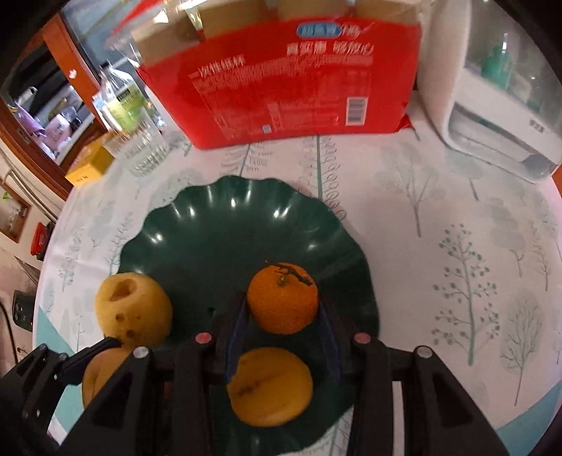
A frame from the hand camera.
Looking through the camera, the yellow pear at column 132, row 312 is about 4.6 inches away.
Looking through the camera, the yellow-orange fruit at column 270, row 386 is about 3.5 inches away.
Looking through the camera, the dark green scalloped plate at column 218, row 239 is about 7.2 inches away.
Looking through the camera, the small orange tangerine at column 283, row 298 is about 4.0 inches away.
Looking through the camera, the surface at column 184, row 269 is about 7.0 inches away.
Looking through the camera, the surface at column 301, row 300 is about 4.0 inches away.
